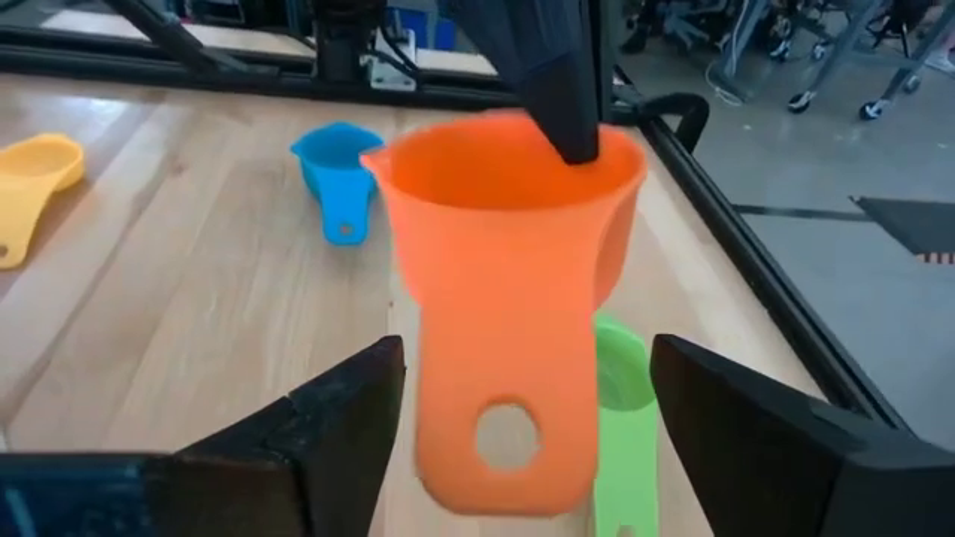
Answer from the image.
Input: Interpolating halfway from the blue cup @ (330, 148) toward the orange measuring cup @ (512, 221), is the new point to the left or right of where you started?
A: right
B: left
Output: A: right
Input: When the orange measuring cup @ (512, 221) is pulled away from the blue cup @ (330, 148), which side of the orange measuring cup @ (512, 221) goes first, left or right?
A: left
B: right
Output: B: right
